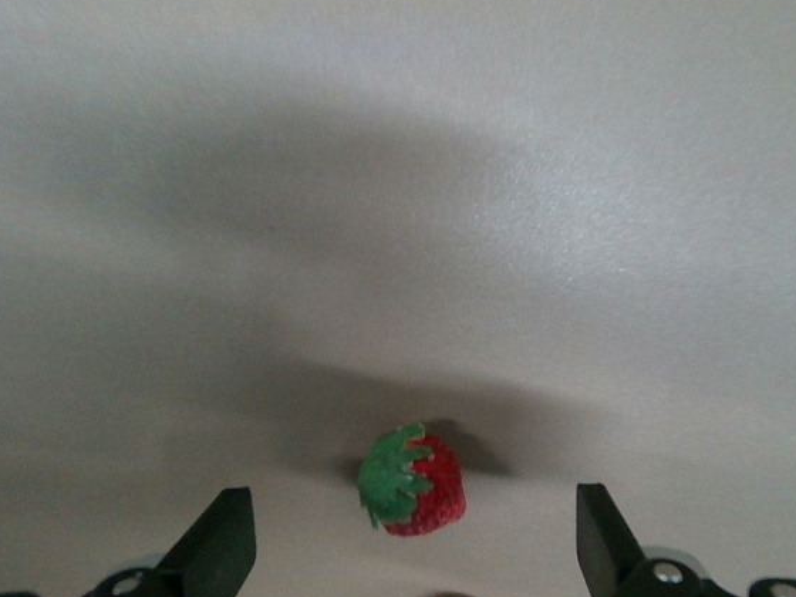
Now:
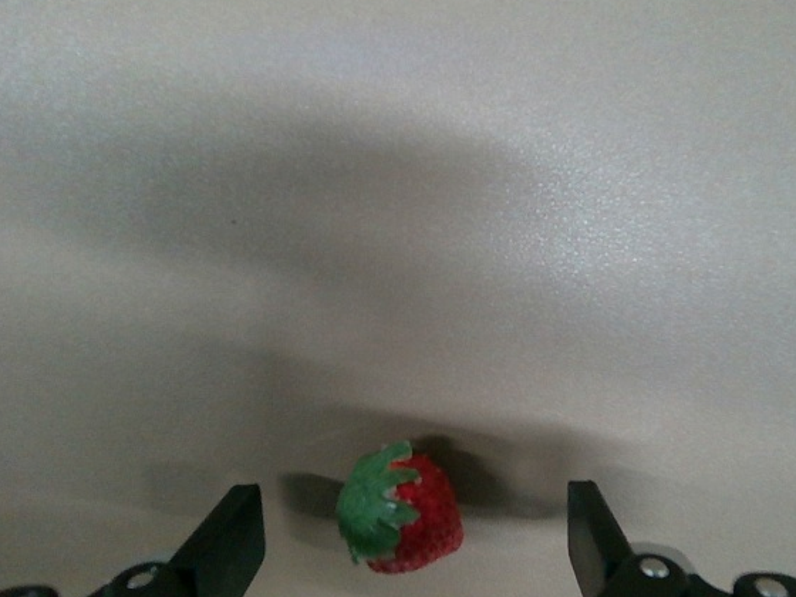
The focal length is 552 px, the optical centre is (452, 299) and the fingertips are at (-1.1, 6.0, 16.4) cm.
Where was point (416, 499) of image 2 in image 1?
[429, 473]
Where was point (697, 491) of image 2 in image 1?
[681, 468]
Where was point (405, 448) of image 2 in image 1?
[419, 429]
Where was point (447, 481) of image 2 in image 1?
[455, 456]
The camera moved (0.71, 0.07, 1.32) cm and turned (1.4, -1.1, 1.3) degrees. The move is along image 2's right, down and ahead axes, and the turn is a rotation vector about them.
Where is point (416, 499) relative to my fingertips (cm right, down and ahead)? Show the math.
In image 1: (429, 473)
Lens distortion: small
Without the rotation = (429, 473) rotated by (-1.4, 1.1, -1.3) degrees = (444, 488)
Shift in x = 444 - 416 = 28 px
Pixels from centre = 444 - 452 = -8 px
Depth = (focal length * move right - pixels from centre * move ahead) / shift = (552 * 0.71 - (-8) * 1.32) / 28 = (391.92 - (-10.56)) / 28 = 402.48 / 28 = 14.4 cm
Right of the camera = (x - centre x) * depth / focal length = (416 - 452) * 14.4 / 552 = -0.9 cm
Down from the camera = (y - centre y) * depth / focal length = (499 - 299) * 14.4 / 552 = 5.2 cm
From the fingertips = (right, down, depth) - fingertips = (-0.9, 5.2, 14.4) - (-1.1, 6.0, 16.4) = (0.2, -0.8, -2.0) cm
Between the fingers? yes
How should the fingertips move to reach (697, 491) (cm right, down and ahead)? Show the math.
In image 1: (681, 468)
Lens distortion: small
Without the rotation = (681, 468) rotated by (-1.4, 1.1, -1.3) degrees = (699, 479)
Shift in y = 479 - 491 = -12 px
Pixels from centre = 479 - 299 = 180 px
Depth = (focal length * move down - pixels from centre * move ahead) / shift = (552 * 0.07 - 180 * 1.32) / (-12) = (38.64 - 237.6) / (-12) = -198.96 / (-12) = 16.6 cm
Right of the camera = (x - centre x) * depth / focal length = (697 - 452) * 16.6 / 552 = 7.4 cm
Down from the camera = (y - centre y) * depth / focal length = (491 - 299) * 16.6 / 552 = 5.8 cm
From the fingertips = (right, down, depth) - fingertips = (7.4, 5.8, 16.6) - (-1.1, 6.0, 16.4) = (8.5, -0.2, 0.2) cm
Between the fingers? no
